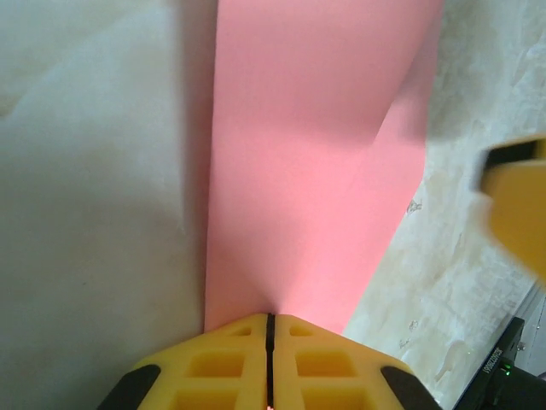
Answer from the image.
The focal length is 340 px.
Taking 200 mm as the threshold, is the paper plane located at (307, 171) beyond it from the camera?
No

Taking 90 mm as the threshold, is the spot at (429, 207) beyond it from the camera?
Yes

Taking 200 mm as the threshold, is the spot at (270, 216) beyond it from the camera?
No

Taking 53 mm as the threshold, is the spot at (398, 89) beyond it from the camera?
Yes

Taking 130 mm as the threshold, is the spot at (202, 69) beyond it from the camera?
No

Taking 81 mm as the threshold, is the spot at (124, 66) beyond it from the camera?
No

